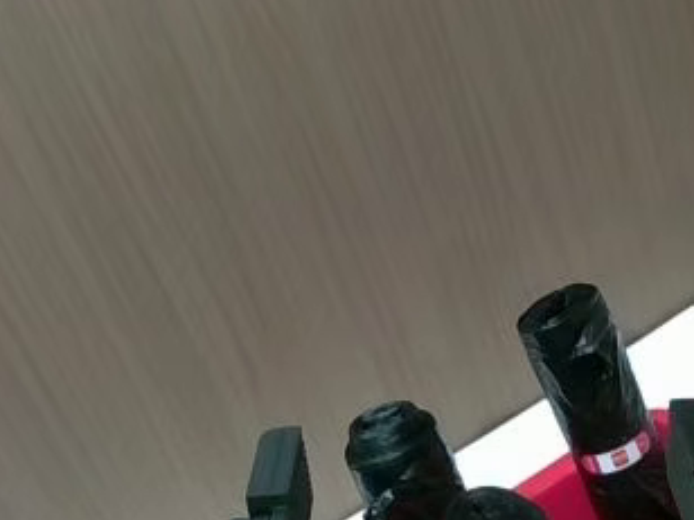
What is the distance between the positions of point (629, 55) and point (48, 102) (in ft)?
1.27

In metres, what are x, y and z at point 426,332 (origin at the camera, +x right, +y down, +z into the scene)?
(0.055, 0.048, 0.604)

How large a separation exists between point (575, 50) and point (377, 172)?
0.17 metres

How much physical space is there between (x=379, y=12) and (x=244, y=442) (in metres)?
0.28

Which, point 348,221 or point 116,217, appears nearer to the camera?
point 116,217

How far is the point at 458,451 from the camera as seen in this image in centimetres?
63.6

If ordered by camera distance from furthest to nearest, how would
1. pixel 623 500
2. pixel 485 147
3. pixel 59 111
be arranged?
pixel 485 147
pixel 59 111
pixel 623 500

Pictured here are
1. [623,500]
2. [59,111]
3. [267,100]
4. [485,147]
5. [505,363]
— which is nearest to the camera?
[623,500]

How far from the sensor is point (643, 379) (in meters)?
0.62

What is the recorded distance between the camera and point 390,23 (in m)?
0.55

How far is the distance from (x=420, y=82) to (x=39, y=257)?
246mm

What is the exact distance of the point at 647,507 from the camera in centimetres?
41.5

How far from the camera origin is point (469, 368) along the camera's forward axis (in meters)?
0.62

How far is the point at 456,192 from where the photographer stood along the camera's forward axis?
58.8 centimetres

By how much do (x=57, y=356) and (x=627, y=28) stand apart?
1.403 feet

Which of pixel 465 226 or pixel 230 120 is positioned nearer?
pixel 230 120

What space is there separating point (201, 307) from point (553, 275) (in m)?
0.25

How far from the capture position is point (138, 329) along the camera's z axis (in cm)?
53.6

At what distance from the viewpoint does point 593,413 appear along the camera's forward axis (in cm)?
40.6

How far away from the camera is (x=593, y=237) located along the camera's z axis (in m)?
0.64

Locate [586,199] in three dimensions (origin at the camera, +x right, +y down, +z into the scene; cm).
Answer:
(17.3, -4.3, 62.6)

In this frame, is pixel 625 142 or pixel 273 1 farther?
pixel 625 142

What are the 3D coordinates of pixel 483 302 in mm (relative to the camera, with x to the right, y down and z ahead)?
(95, 29, 615)
